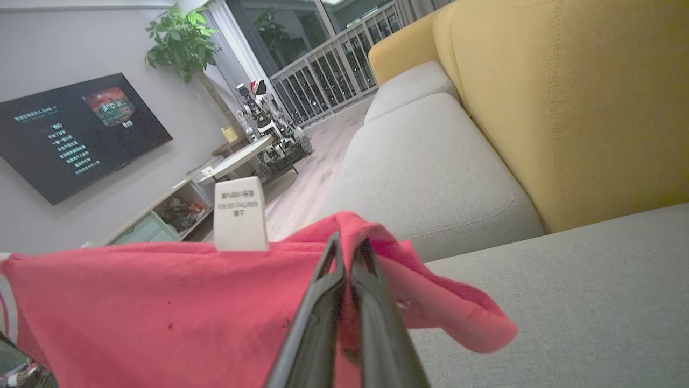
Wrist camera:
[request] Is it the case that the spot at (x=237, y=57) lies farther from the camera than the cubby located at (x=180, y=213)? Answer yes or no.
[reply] yes
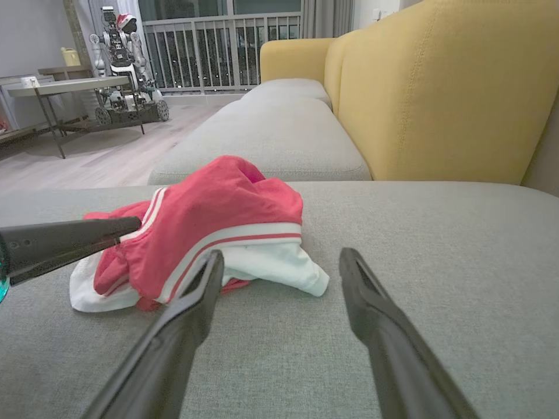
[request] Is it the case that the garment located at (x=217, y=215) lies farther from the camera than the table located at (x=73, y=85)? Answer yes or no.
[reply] no
